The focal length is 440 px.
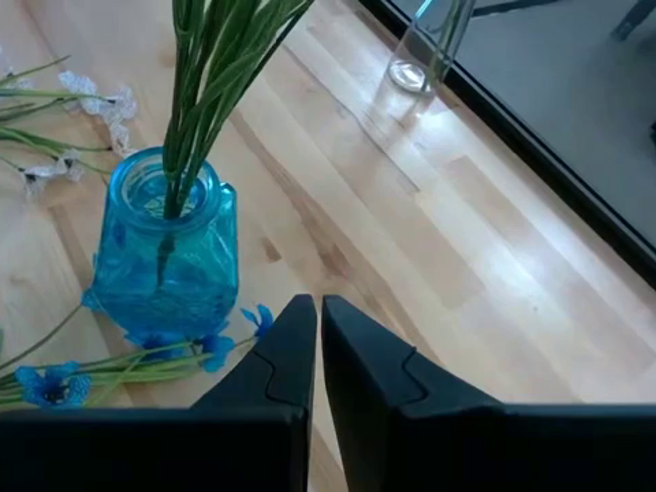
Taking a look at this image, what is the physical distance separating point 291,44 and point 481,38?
2.050 m

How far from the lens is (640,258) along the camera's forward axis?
1.338ft

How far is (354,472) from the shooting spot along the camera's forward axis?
0.081 meters

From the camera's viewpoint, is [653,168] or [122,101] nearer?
[122,101]

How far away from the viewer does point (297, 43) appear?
1.515 ft

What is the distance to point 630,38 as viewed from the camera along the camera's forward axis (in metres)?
2.539

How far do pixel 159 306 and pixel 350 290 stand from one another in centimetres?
15.4

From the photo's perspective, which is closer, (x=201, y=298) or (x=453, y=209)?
(x=201, y=298)

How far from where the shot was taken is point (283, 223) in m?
0.340

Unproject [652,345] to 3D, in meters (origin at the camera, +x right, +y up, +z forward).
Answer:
(0.253, -0.078, 0.373)

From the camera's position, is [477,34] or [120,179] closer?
[120,179]

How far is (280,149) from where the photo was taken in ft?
1.242

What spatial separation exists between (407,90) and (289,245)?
235 mm

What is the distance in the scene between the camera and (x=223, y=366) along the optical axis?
0.888 feet

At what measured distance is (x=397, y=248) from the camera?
14.04 inches

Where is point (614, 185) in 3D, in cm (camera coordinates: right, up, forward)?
(111.1, 23.8, 183.9)

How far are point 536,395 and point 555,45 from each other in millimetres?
2480

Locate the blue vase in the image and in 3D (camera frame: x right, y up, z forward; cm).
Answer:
(164, 246), at (-7.2, 0.0, 19.1)
